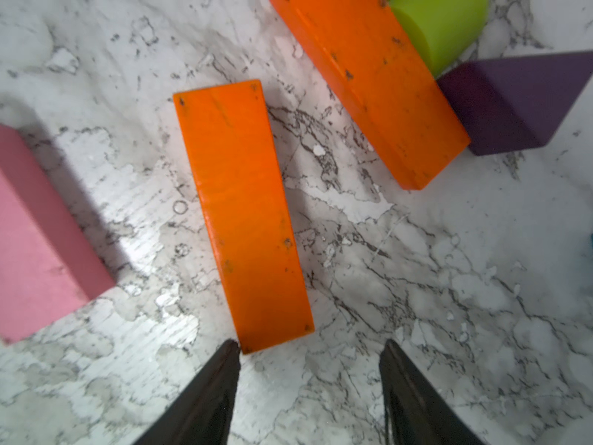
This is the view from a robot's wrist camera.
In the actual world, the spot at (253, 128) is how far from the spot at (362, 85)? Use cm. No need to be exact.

4 cm

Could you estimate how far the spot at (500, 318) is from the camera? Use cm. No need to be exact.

12 cm

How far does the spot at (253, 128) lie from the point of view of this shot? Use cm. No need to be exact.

8 cm

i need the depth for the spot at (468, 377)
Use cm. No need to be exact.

12 cm

